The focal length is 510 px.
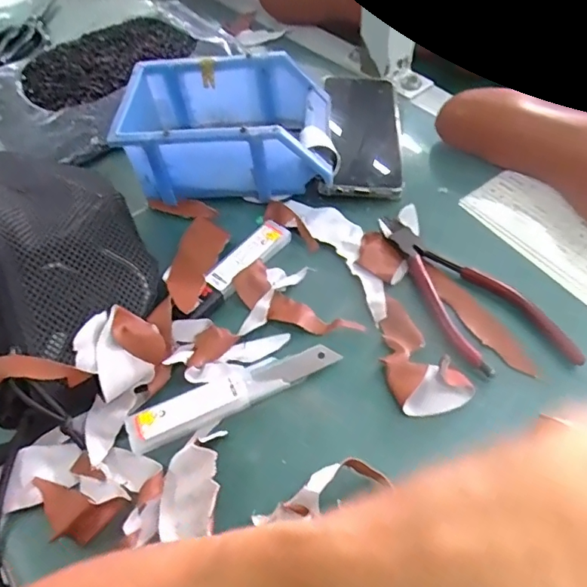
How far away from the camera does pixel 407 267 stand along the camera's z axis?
15.76 inches

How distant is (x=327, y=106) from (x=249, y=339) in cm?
25.3

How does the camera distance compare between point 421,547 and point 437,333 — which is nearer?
point 421,547

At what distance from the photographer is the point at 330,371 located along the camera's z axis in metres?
0.355

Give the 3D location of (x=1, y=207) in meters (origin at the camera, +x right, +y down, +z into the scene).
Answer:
(-0.212, -0.062, 0.371)

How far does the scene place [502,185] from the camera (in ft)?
1.486

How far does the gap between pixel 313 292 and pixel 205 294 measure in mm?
83

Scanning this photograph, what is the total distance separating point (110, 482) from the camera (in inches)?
12.38

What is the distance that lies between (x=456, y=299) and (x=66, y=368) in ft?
0.901

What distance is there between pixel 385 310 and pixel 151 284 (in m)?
0.177

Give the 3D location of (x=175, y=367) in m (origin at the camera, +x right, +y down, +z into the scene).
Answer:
(-0.083, 0.052, 0.358)

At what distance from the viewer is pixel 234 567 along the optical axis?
0.173 metres

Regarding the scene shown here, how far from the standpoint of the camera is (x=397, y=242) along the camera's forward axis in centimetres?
41.2

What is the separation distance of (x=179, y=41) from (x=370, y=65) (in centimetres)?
23.3

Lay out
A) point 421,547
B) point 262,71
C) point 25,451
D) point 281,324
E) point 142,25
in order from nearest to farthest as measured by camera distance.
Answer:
1. point 421,547
2. point 25,451
3. point 281,324
4. point 262,71
5. point 142,25

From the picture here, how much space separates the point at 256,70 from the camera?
47.9cm

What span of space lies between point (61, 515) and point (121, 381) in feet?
0.276

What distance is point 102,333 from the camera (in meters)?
0.346

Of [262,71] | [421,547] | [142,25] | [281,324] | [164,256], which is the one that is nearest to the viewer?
[421,547]

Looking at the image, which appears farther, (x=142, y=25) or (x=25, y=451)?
(x=142, y=25)

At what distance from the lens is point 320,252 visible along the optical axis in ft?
1.381

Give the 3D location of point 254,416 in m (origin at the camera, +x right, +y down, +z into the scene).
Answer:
(-0.026, 0.082, 0.340)

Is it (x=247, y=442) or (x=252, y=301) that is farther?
(x=252, y=301)
